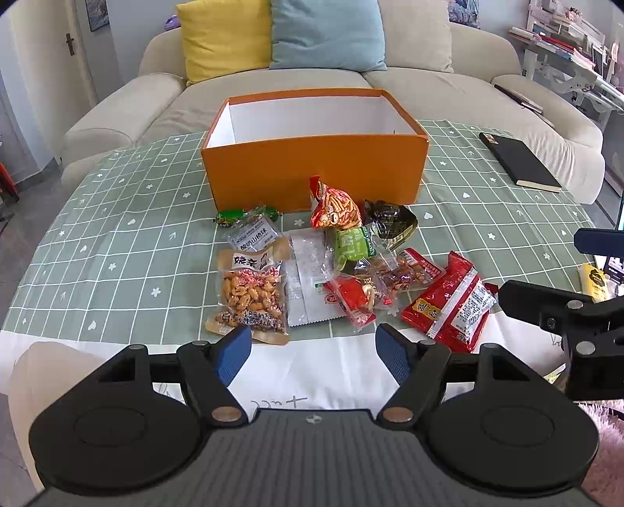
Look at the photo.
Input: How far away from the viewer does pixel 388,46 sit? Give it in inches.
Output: Somewhere near 35.1 in.
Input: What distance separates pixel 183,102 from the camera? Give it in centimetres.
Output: Depth: 76.5 cm.
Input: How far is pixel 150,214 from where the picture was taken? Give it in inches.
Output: 16.5 in from the camera.
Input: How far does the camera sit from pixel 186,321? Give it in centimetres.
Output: The depth is 29.7 cm.
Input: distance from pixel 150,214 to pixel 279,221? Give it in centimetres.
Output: Looks like 22.2 cm.
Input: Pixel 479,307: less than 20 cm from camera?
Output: no
